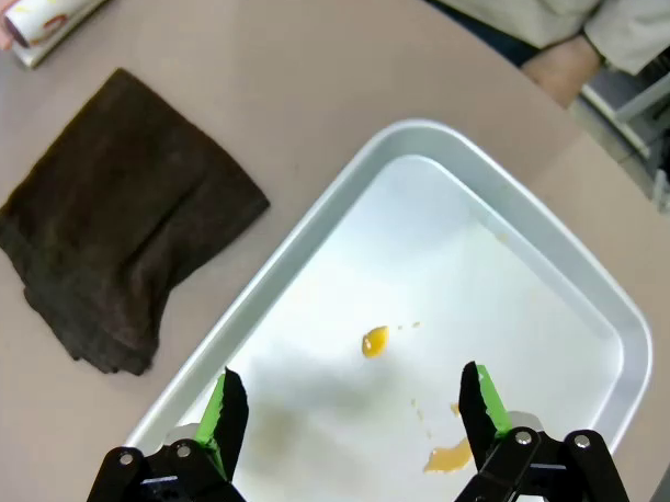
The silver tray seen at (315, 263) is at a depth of 25 centimeters.
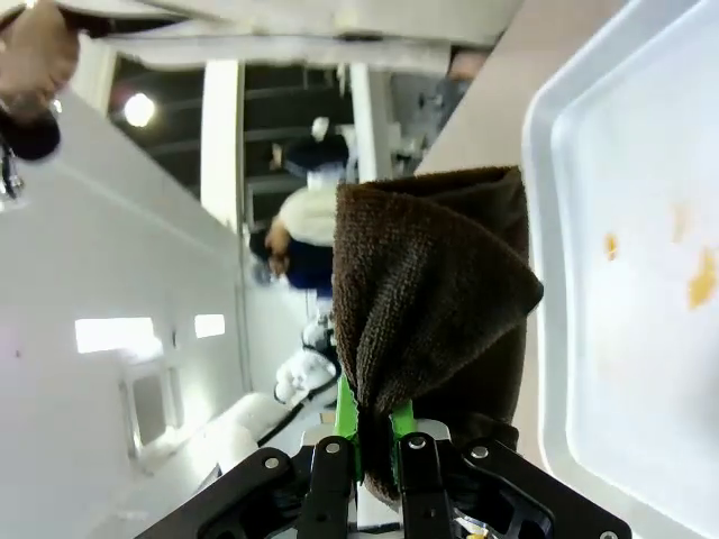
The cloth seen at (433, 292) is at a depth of 12 centimeters.
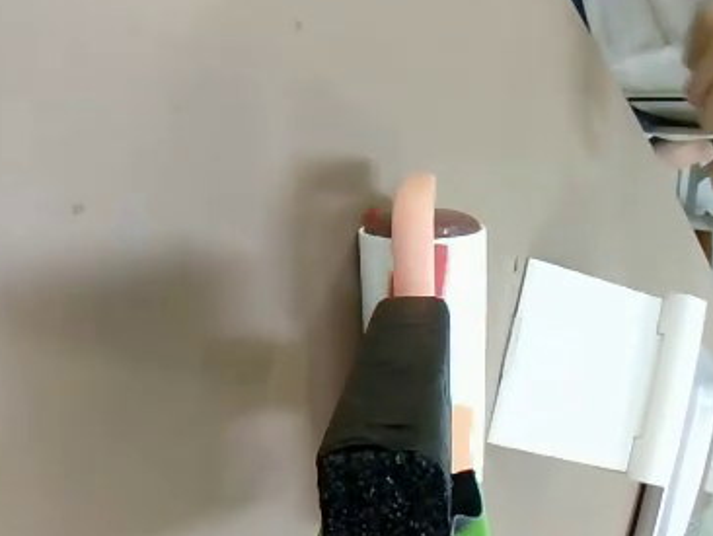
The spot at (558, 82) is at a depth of 39 centimeters.
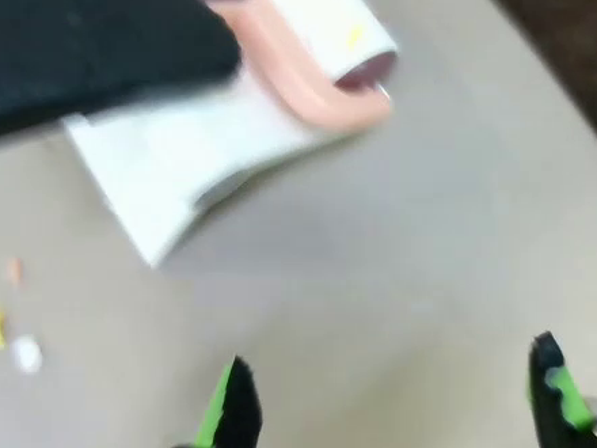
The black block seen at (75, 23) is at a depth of 12 centimeters.
